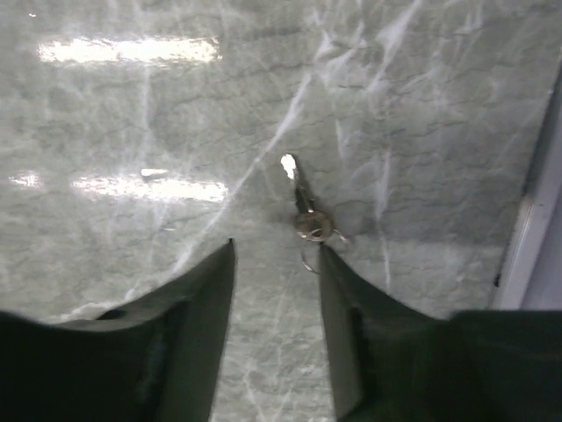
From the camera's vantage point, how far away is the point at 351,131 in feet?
0.476

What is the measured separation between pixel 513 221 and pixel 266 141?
0.379 ft

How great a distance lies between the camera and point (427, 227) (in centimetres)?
15.9

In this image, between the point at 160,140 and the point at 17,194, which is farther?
the point at 17,194

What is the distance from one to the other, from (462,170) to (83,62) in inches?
6.64

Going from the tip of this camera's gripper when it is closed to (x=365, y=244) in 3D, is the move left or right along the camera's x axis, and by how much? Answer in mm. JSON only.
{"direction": "right", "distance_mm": 43}

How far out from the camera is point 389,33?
128 mm

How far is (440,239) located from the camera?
0.161 meters

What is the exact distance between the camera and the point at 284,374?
212mm

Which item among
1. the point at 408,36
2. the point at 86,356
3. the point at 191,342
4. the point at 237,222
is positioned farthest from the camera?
the point at 237,222

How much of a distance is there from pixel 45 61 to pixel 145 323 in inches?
5.65

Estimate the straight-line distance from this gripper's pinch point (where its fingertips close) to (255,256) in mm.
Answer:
31

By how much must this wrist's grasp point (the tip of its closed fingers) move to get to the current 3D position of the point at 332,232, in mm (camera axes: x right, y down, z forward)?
(27, -7, 17)

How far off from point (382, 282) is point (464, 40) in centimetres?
11.2

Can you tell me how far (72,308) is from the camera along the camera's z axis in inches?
8.35

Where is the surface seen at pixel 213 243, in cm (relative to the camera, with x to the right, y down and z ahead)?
(-3.8, 1.8, 17.8)

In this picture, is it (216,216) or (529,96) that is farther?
(216,216)

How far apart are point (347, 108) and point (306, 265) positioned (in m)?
0.079

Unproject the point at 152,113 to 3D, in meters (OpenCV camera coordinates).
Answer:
(-0.060, -0.042, 0.153)

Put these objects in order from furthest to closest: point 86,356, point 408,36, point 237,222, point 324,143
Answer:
point 237,222
point 324,143
point 408,36
point 86,356

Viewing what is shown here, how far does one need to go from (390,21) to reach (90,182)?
155 millimetres

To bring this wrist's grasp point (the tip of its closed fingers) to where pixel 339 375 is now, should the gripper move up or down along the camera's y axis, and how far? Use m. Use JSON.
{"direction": "down", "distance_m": 0.020}

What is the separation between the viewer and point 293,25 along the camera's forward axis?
0.430ft

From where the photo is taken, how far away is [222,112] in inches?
5.85

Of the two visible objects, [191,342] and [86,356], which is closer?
[86,356]

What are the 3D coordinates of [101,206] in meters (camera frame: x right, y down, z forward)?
(-0.096, -0.002, 0.177)

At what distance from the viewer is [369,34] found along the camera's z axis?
0.129 metres
